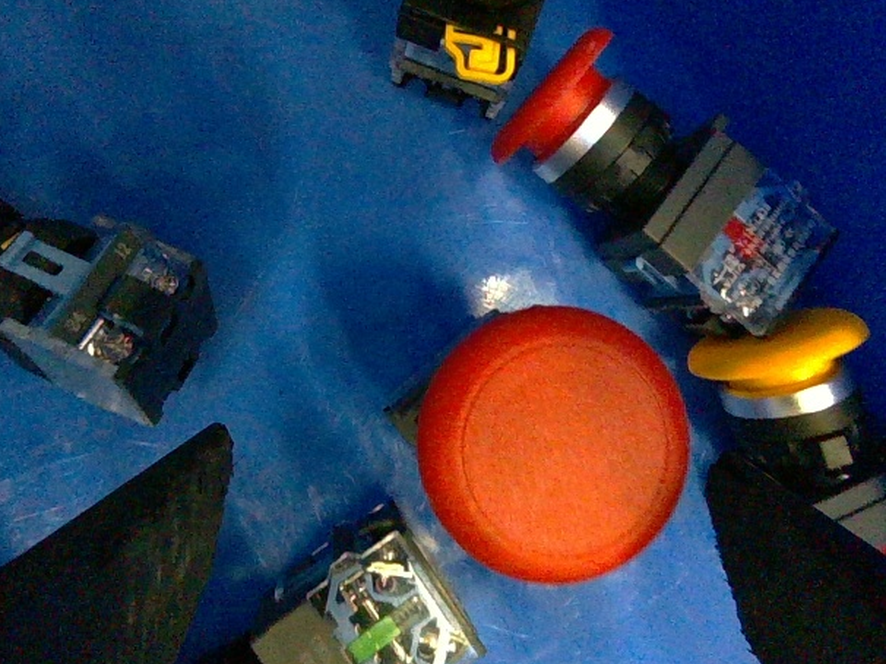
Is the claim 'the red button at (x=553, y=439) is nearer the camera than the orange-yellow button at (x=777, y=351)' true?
yes

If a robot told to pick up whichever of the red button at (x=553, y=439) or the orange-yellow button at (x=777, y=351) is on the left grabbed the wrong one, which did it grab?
the orange-yellow button

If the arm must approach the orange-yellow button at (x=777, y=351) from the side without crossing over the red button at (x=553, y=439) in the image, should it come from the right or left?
right

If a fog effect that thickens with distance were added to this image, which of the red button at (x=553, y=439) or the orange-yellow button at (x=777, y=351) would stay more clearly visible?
the red button

